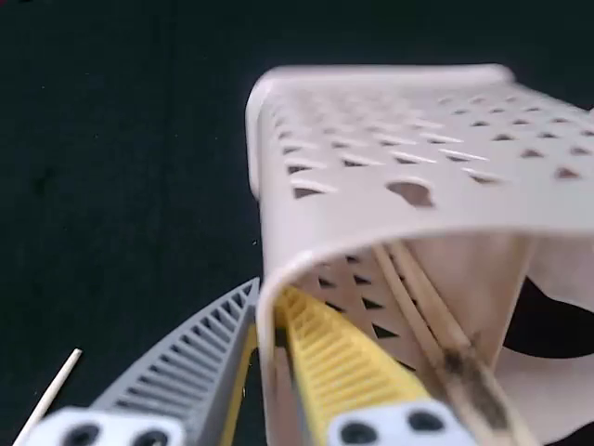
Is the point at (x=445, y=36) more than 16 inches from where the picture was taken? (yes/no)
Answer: No
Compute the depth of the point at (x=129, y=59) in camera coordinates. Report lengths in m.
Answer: Around 0.311 meters
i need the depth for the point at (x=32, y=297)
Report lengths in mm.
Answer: Around 253 millimeters
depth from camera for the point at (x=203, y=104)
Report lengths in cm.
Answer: Around 29.4 centimeters
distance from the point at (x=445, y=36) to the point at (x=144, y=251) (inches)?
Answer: Around 10.0 inches
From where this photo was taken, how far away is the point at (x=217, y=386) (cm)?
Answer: Around 8.5 centimeters
